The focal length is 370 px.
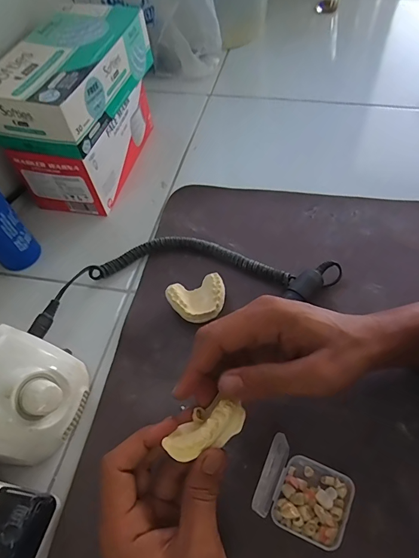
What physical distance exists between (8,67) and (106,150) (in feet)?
0.40

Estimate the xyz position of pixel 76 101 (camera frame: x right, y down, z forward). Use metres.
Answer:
(-0.134, -0.178, 0.408)

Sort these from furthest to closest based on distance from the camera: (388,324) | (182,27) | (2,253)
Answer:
(182,27)
(2,253)
(388,324)

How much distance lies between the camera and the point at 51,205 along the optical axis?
51.4cm

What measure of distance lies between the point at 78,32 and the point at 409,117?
0.49 metres

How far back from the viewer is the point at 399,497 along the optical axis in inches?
11.11

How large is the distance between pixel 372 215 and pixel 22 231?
1.361 ft

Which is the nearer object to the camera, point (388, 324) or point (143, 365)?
point (388, 324)

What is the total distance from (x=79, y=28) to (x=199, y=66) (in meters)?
0.24

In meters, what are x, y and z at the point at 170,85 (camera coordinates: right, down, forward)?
(-0.065, -0.327, 0.679)

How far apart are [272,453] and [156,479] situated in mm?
90

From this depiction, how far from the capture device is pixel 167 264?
0.44m

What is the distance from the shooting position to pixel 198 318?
377mm

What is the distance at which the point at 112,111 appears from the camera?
0.47 metres

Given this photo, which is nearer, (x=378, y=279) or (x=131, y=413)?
(x=131, y=413)

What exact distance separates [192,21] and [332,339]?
598mm

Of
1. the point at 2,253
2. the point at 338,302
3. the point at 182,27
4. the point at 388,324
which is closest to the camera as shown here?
the point at 388,324

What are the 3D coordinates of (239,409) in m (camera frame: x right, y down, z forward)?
(0.023, 0.097, 0.263)

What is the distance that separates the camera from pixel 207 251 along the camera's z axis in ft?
1.44

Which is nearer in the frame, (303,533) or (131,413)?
(303,533)

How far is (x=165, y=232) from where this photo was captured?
486 millimetres

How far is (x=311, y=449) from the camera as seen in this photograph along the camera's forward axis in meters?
0.31

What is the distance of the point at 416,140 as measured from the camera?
0.64m
